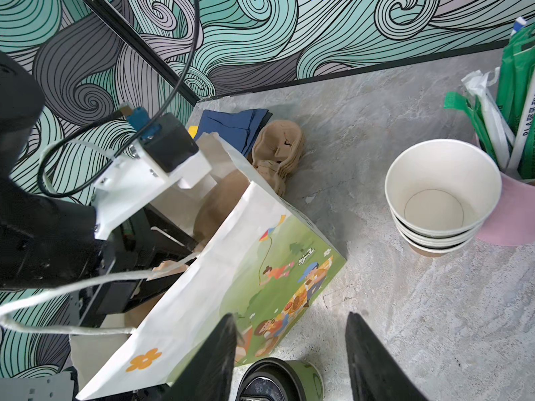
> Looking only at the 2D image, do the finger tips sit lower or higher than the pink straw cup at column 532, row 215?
Lower
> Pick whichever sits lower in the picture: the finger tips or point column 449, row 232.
The finger tips
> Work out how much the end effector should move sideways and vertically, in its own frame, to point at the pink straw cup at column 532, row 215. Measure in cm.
Right: 23.7 centimetres, down: 2.5 centimetres
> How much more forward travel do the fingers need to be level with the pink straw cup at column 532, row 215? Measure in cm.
12.3 centimetres
